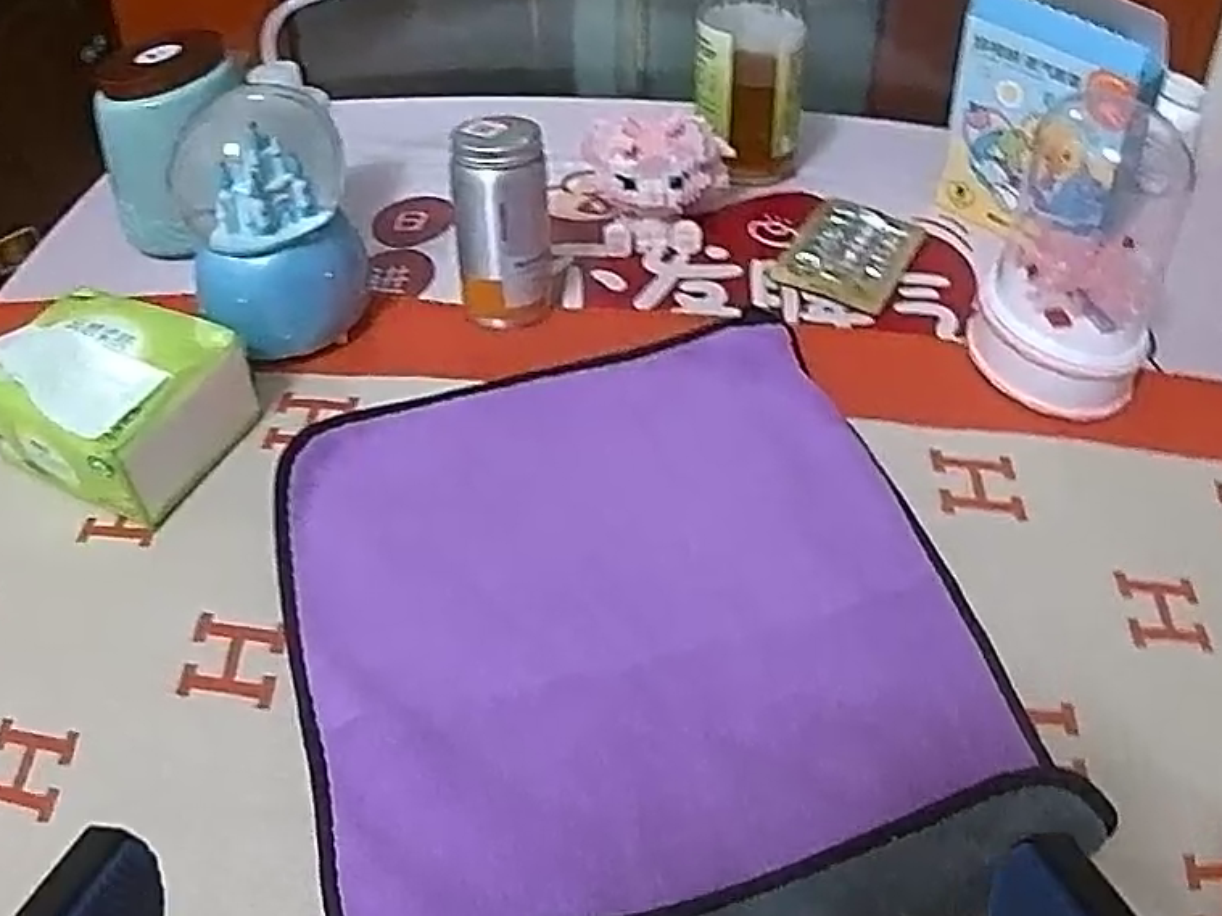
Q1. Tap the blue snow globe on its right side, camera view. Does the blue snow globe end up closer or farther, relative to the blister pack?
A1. farther

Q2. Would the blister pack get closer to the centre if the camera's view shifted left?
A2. no

